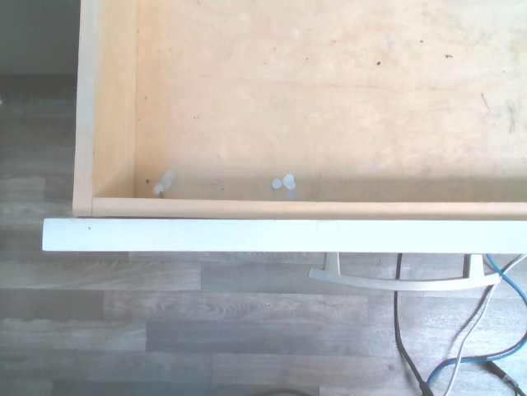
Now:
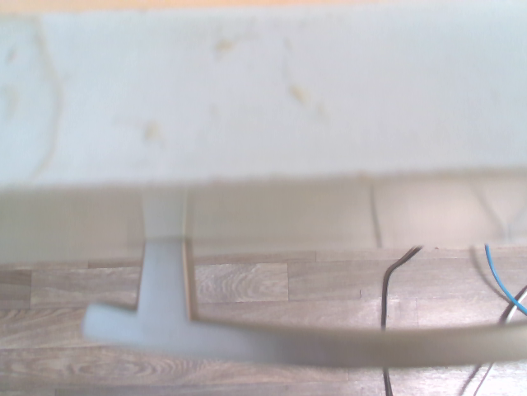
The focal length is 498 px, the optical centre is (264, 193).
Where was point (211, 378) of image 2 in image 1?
[263, 318]
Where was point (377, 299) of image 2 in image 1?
[392, 266]
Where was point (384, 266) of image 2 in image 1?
hidden
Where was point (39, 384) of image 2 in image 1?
[135, 316]
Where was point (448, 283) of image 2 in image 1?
[449, 256]
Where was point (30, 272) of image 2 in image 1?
hidden
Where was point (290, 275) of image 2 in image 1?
hidden
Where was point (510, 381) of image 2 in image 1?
[493, 333]
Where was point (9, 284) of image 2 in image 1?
hidden
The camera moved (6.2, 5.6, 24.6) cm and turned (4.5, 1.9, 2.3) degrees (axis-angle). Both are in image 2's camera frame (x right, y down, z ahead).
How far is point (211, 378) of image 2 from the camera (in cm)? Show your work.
In image 1: (263, 318)
Lens distortion: small
Without the rotation = (263, 318) rotated by (-4.5, -1.9, -2.3) degrees = (252, 361)
Disparity in x = 252 - 211 = 41 px
Pixels from centre = 252 - 264 = -12 px
Depth = (focal length * move right - pixels from centre * move ahead) / disparity = (498 * 6.2 - (-12) * 24.6) / 41 = (3087.6 - (-295.2)) / 41 = 3382.8 / 41 = 82.5 cm
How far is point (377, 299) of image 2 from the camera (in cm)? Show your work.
In image 1: (392, 266)
Lens distortion: small
Without the rotation = (392, 266) rotated by (-4.5, -1.9, -2.3) degrees = (380, 301)
Disparity in x = 380 - 377 = 3 px, too small to triangulate
Estimated depth: about 86.0 cm
